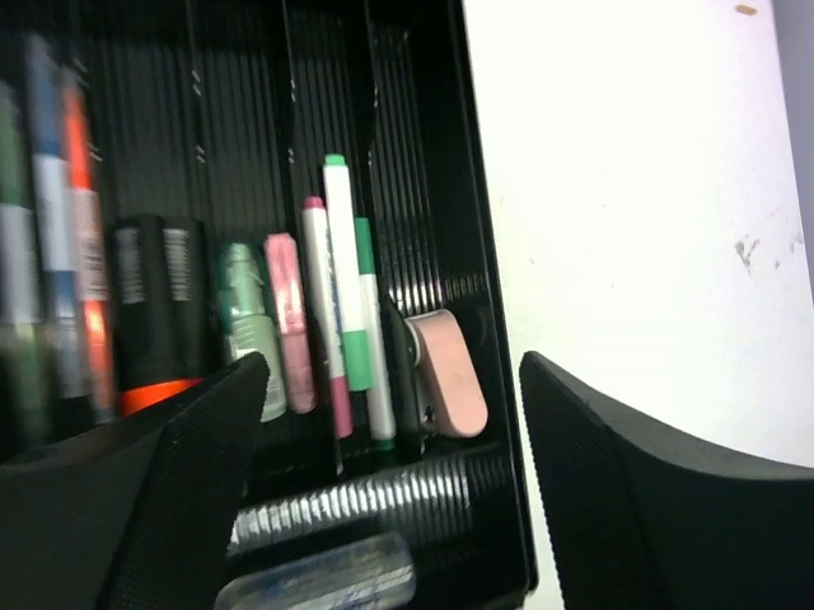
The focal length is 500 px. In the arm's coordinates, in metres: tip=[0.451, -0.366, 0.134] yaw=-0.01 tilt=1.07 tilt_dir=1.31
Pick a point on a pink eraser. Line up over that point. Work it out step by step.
Pink eraser: at (453, 375)
Going straight down, the gripper lands at: (308, 391)
Offset right in the image ≈ 0.067 m
Offset up in the image ≈ 0.008 m
Image right, in the arm's axes = (cos(yaw), sin(yaw)) = (cos(-0.01), sin(-0.01)) = (1.000, -0.010)
Image up, in the arm's axes = (-sin(yaw), cos(yaw)) = (0.010, 1.000)
Move = offset right * image right + offset up * image up = 0.067 * (1.000, -0.010) + 0.008 * (0.010, 1.000) = (0.067, 0.007) m
Target = tip + move = (0.451, -0.366) + (0.067, 0.007) = (0.518, -0.359) m
Distance to move = sqrt(0.067^2 + 0.007^2) = 0.067 m
Lined up before moving (within 0.02 m)? 0.067 >= 0.02, so no
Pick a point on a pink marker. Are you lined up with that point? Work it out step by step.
Pink marker: at (289, 337)
Going straight down, the gripper lands at: (308, 391)
Offset right in the image ≈ -0.011 m
Offset up in the image ≈ 0.025 m
Image right, in the arm's axes = (cos(yaw), sin(yaw)) = (cos(-0.01), sin(-0.01)) = (1.000, -0.010)
Image up, in the arm's axes = (-sin(yaw), cos(yaw)) = (0.010, 1.000)
Move = offset right * image right + offset up * image up = -0.011 * (1.000, -0.010) + 0.025 * (0.010, 1.000) = (-0.011, 0.025) m
Target = tip + move = (0.451, -0.366) + (-0.011, 0.025) = (0.440, -0.341) m
Distance to move = sqrt((-0.011)^2 + 0.025^2) = 0.027 m
Lined up (within 0.02 m)? 0.027 >= 0.02, so no
